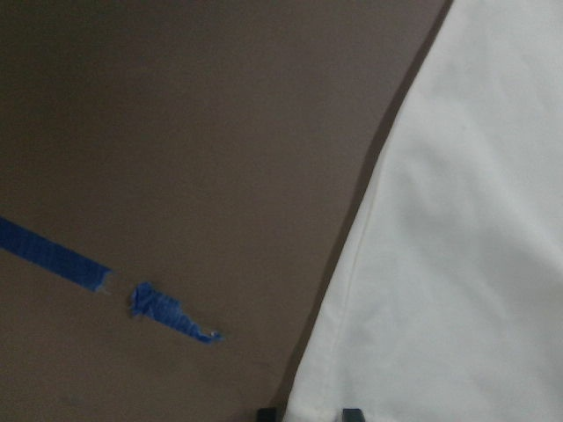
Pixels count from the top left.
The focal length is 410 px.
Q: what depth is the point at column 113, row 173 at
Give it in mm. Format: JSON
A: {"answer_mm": 159}
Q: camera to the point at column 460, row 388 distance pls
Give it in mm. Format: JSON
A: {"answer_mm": 171}
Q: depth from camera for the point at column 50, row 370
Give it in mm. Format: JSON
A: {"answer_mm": 152}
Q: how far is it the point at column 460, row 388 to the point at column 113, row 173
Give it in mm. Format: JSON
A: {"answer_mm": 166}
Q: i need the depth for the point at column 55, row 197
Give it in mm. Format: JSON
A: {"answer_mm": 156}
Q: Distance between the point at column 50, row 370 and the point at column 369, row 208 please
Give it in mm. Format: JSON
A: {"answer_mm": 139}
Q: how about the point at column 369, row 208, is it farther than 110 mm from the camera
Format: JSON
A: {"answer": true}
